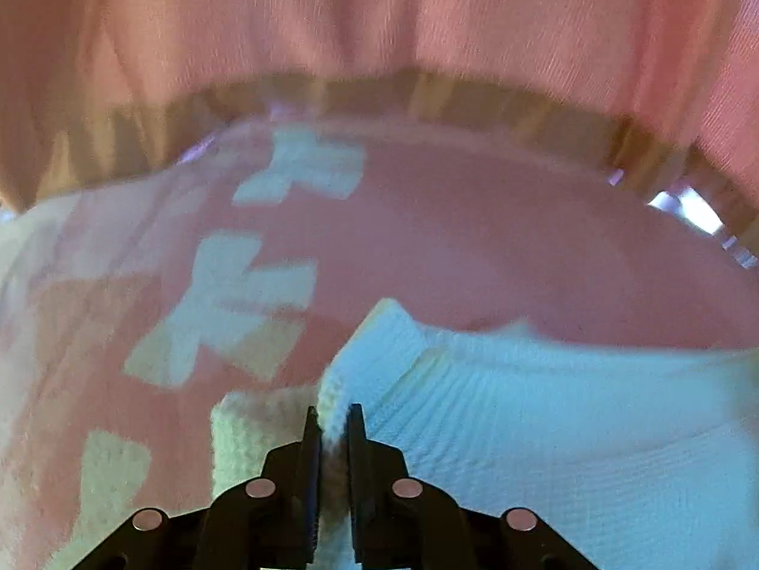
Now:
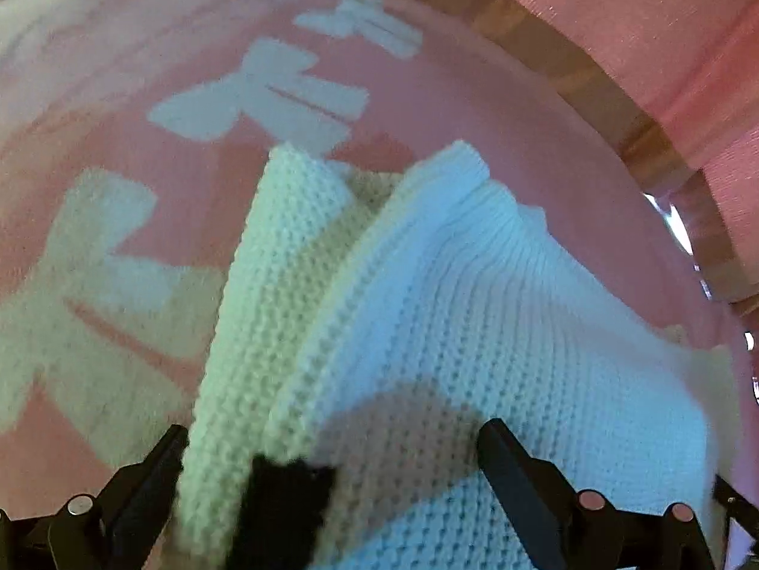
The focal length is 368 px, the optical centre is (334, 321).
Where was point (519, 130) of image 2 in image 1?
[487, 218]
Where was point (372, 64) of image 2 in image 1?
[315, 221]
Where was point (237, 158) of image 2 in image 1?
[204, 397]
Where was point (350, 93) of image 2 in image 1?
[298, 273]
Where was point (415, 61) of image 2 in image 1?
[360, 191]
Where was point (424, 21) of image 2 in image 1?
[358, 135]
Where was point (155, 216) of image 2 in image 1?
[152, 472]
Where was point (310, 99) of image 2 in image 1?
[259, 300]
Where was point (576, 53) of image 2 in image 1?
[516, 93]
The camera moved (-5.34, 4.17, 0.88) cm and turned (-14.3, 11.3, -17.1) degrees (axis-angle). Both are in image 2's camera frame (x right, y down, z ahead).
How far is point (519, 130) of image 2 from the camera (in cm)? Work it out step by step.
Match in image 1: (487, 218)
Lens distortion: too large to triangulate
Depth ≈ 23.0 cm
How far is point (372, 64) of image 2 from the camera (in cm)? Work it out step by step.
Match in image 1: (315, 221)
Lens distortion: too large to triangulate
Depth ≈ 20.2 cm
